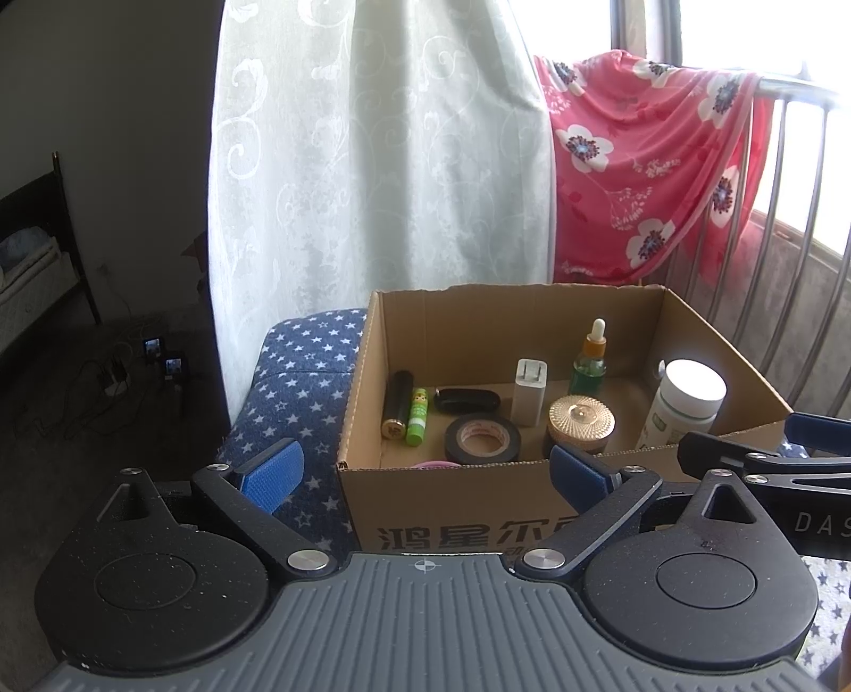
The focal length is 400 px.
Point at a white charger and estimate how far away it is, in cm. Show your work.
Pixel: (529, 385)
Endpoints: (524, 426), (533, 359)
Size in pixels = sqrt((533 - 524)^2 + (426 - 359)^2) = 68 px
Real size ≈ 6.2 cm
Distance from the camera = focal length * real size / size in pixels = 400 * 6.2 / 68 = 36.5 cm
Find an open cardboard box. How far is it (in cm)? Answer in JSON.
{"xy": [458, 500], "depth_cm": 19.9}
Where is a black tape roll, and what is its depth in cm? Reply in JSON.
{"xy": [482, 437], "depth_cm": 34.6}
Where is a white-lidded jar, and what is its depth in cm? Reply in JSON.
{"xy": [686, 398], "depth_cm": 22.8}
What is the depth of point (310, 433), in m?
0.36
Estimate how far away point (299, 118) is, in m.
0.46
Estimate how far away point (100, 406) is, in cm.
108.9
